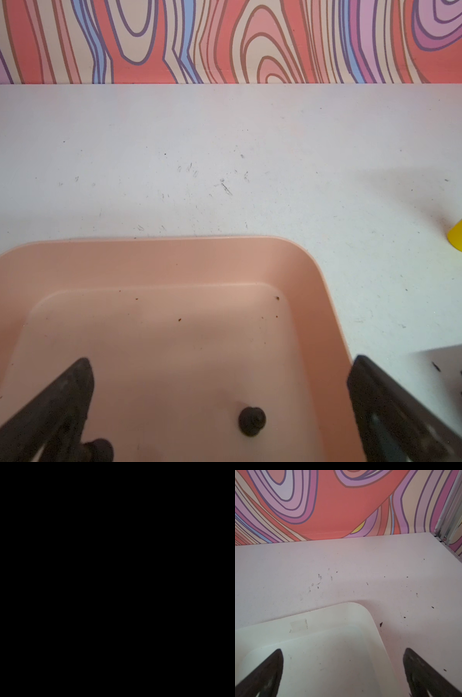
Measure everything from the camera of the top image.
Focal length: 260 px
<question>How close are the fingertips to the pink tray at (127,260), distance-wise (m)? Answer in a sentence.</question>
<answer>The distance from the fingertips to the pink tray at (127,260) is 0.095 m.</answer>
